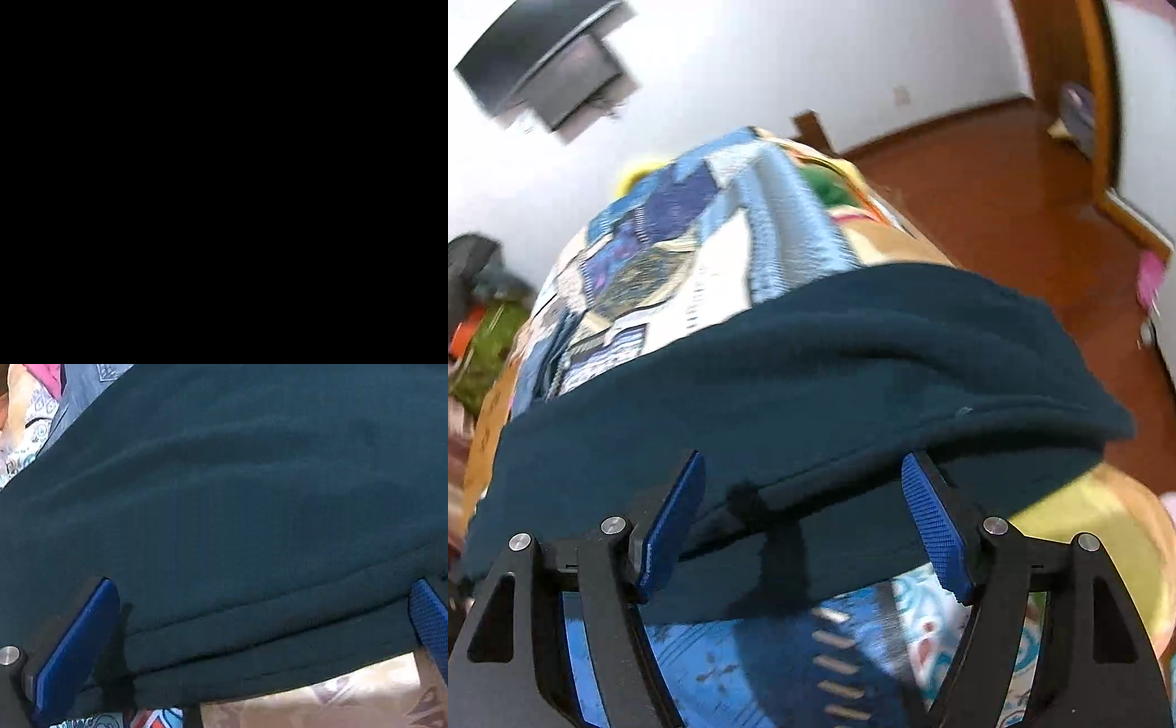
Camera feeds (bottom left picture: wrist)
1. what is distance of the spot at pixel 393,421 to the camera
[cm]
15.9 cm
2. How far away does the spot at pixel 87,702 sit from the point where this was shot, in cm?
13.0 cm
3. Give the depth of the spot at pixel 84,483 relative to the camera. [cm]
20.0 cm
